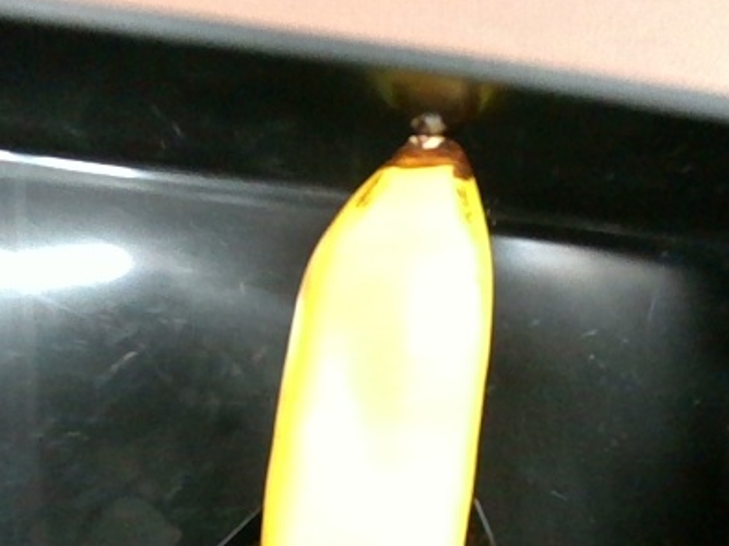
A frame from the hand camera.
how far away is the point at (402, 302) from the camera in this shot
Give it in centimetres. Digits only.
12.2
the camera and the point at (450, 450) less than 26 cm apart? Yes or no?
Yes.
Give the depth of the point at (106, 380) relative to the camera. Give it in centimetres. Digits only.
20.5
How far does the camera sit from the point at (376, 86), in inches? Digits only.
4.4
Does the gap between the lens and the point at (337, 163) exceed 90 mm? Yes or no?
Yes.
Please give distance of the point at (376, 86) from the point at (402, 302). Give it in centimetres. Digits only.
3.6
